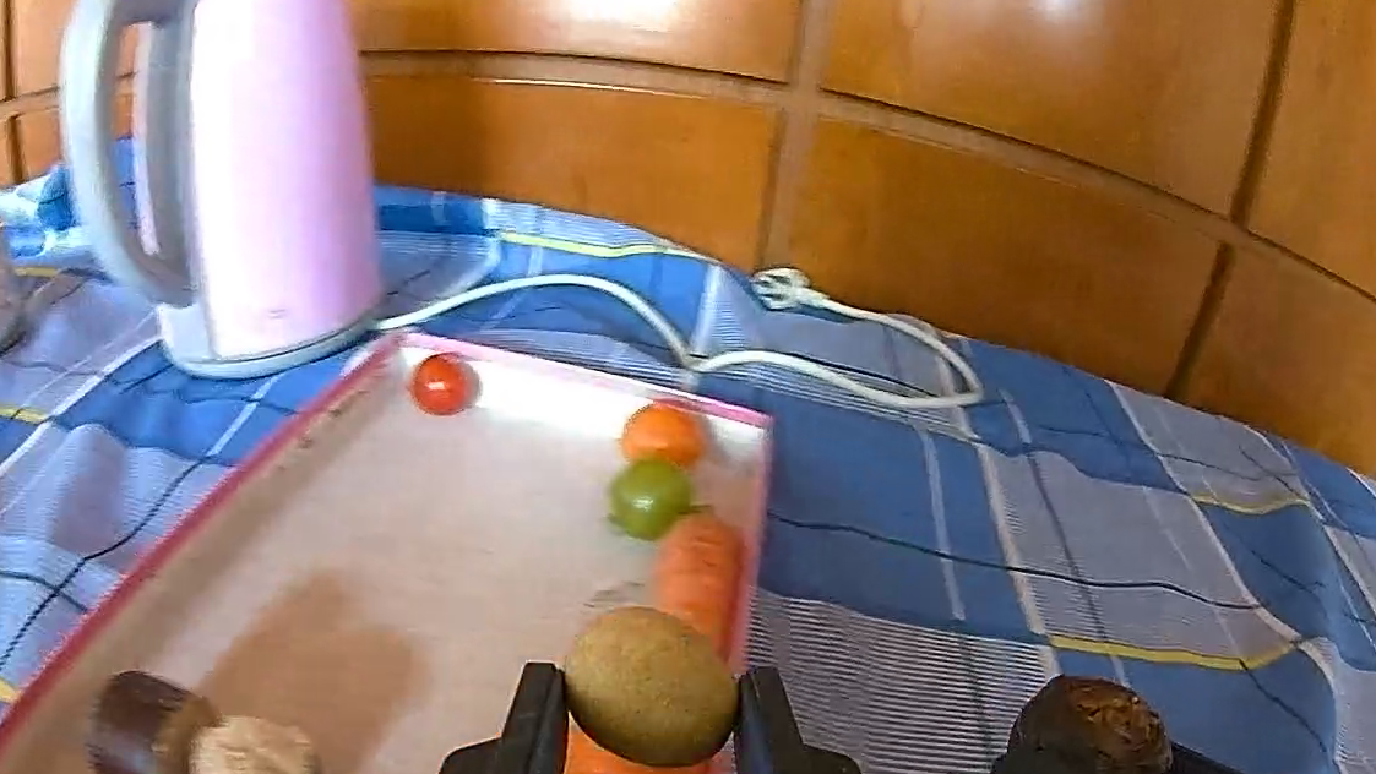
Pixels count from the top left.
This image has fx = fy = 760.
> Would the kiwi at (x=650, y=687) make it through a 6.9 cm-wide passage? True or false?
true
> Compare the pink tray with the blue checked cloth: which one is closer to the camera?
the pink tray
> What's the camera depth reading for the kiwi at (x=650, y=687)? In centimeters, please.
11.0 cm
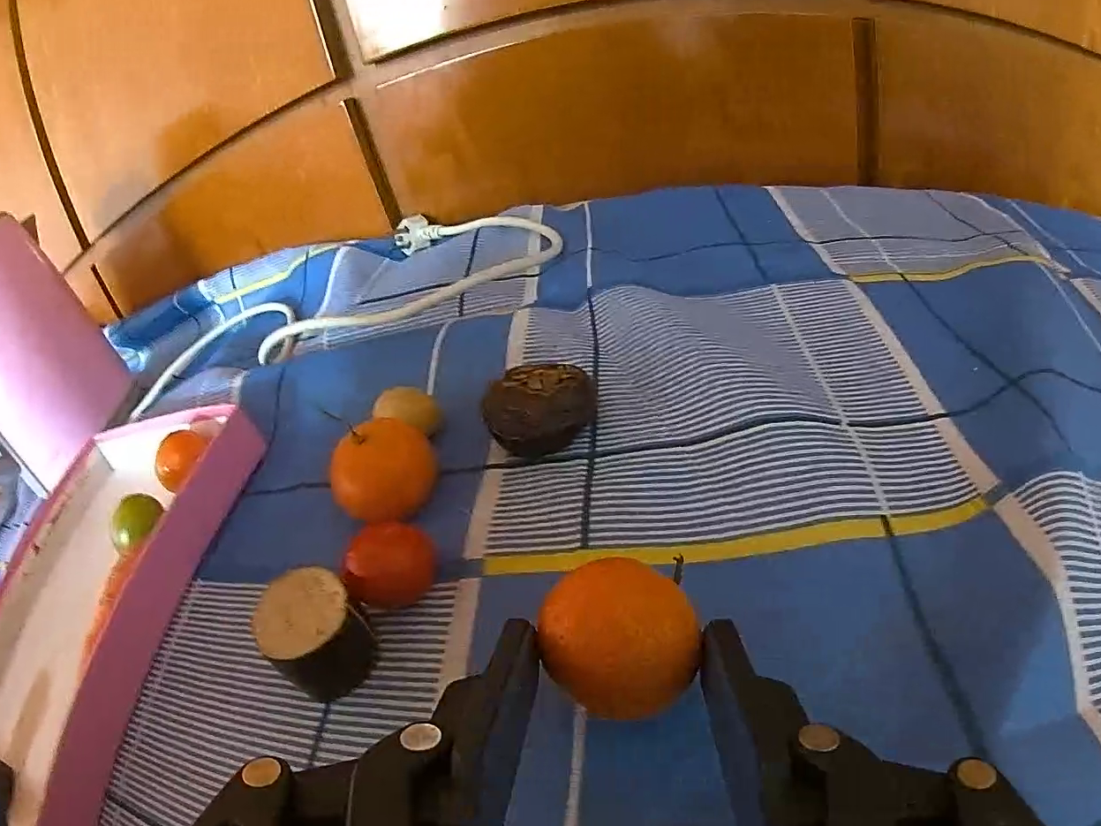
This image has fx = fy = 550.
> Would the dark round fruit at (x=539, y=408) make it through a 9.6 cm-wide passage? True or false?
true
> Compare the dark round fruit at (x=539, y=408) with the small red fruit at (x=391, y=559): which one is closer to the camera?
the small red fruit
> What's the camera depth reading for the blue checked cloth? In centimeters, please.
14.8 cm
